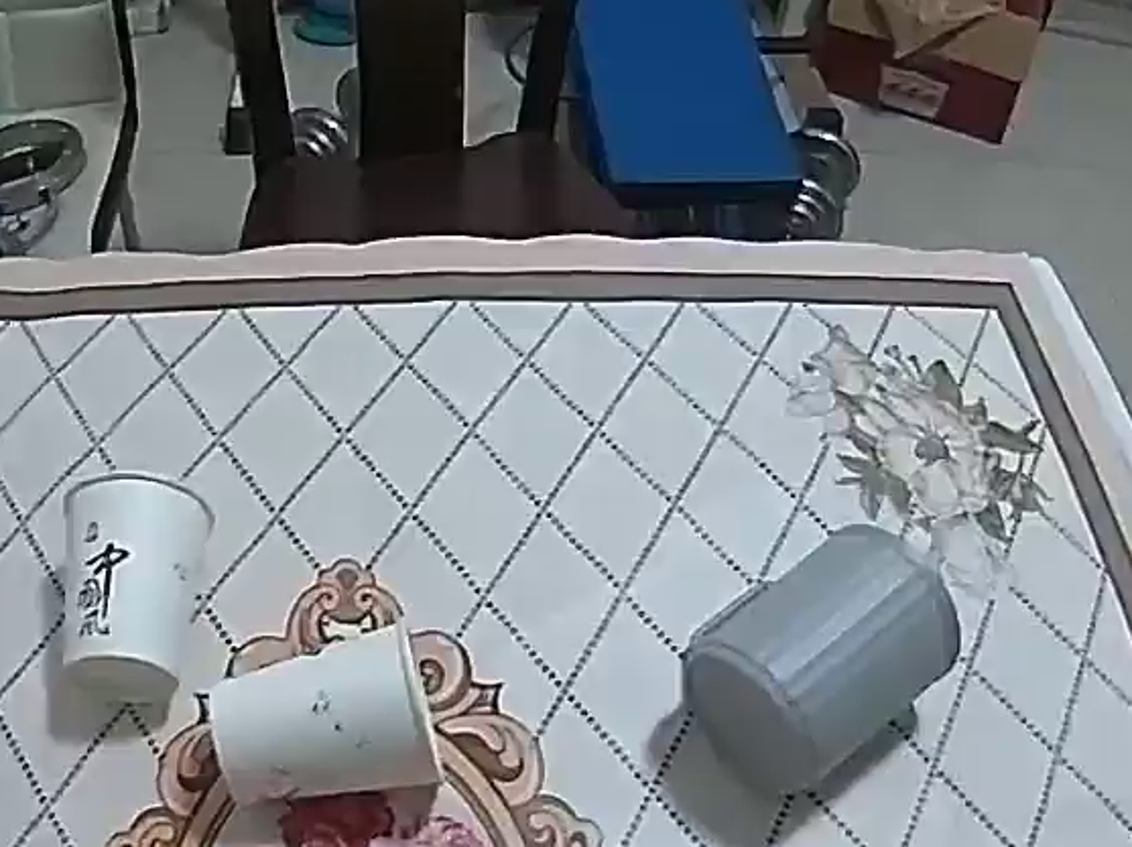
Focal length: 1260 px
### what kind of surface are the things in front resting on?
a table with a patterned cloth

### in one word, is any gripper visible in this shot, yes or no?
no

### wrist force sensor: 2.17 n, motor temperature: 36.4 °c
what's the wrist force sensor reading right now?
2.17 n

### Can the hand, opened 6 inches, get around the grey mug at pixel (822,657)? (yes/no)
Yes.

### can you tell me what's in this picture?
two white cups and a grey cylindrical container are lying on a patterned tablecloth, with a dark wooden chair, a blue box and a red and brown box behind.

### I'd like the distance from the camera to the white printed cup at pixel (131,590). Report lengths in inches.
About 20.7 inches.

